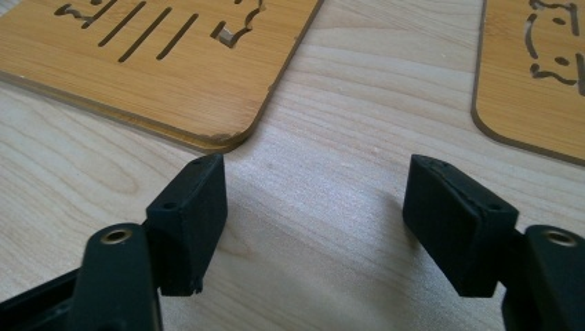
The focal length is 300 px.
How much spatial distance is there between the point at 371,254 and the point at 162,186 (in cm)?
7.9

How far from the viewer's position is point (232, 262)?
9.8cm

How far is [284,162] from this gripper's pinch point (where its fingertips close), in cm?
1.4

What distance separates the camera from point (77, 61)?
13.0cm

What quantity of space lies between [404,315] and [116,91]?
134 millimetres

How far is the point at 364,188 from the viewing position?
0.111 meters

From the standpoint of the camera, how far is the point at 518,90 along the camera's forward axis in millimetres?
131

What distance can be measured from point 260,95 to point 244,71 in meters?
0.015

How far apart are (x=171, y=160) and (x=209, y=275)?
4.7cm

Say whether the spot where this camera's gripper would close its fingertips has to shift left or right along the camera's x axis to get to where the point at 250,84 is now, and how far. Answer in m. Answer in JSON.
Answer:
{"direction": "left", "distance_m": 0.026}

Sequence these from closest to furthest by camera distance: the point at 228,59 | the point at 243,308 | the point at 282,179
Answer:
1. the point at 243,308
2. the point at 282,179
3. the point at 228,59

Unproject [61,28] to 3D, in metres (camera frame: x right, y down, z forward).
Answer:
(-0.109, -0.065, 0.141)

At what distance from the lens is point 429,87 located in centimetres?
13.5

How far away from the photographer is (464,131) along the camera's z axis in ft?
0.405

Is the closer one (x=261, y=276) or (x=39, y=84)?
(x=261, y=276)

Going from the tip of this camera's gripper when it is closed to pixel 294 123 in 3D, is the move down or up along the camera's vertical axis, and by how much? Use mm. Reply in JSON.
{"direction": "up", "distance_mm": 24}

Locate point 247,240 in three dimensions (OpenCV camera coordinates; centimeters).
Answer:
(-1.5, 2.6, 10.2)

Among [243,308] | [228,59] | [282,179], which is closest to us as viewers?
[243,308]

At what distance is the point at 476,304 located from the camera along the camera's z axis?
93 mm

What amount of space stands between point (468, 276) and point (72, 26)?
7.30 inches

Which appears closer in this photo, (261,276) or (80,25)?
(261,276)

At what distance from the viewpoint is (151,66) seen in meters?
0.128

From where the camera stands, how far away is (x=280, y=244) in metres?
0.101

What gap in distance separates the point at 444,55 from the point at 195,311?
152mm

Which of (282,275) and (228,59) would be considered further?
(228,59)

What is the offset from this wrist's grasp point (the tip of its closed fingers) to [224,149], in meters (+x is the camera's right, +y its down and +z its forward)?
(-0.035, -0.013, 0.005)

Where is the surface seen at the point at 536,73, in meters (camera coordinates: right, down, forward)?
(0.111, -0.042, 0.136)
